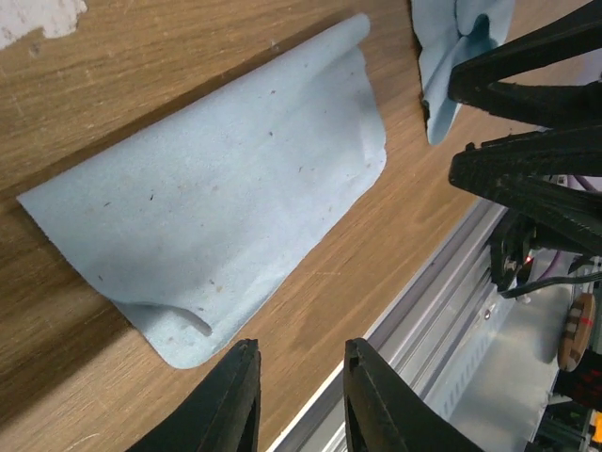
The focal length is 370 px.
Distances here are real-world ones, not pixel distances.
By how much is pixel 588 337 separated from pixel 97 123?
0.856 meters

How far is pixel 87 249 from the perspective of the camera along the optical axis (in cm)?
9.4

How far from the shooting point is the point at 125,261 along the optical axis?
0.333ft

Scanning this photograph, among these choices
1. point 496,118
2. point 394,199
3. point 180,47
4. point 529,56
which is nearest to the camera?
point 180,47

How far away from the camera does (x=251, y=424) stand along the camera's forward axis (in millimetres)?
88

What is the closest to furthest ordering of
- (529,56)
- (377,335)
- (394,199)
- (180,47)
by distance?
(180,47) < (529,56) < (394,199) < (377,335)

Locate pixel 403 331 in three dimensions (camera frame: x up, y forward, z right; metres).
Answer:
(-0.065, 0.237, 0.066)

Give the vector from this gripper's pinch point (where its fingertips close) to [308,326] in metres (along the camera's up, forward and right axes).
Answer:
(-0.008, 0.068, 0.003)

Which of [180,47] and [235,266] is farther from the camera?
[235,266]

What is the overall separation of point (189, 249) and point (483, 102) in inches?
4.98

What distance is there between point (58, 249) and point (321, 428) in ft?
0.495

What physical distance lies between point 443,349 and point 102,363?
0.836 ft

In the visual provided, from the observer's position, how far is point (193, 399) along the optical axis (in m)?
0.063

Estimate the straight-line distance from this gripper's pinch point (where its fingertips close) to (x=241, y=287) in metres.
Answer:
0.045

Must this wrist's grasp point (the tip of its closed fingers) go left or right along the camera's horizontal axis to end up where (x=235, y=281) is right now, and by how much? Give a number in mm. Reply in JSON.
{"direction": "left", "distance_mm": 23}

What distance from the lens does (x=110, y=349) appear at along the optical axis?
103 mm

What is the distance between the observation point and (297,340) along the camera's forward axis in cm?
16.0

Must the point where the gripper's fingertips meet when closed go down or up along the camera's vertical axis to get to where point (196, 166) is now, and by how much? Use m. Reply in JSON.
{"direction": "up", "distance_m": 0.054}

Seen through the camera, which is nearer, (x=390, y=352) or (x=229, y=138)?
(x=229, y=138)

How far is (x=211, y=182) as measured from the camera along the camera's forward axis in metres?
0.117

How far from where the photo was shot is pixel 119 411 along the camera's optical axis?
10.8 centimetres

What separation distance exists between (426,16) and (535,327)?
50.1 cm

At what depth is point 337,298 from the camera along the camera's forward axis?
0.576 feet

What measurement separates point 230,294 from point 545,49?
136mm

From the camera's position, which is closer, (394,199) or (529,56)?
(529,56)

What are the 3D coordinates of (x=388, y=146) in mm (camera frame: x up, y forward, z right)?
(42, 186, 45)

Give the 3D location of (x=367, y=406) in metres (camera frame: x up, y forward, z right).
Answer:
(-0.033, 0.069, 0.013)
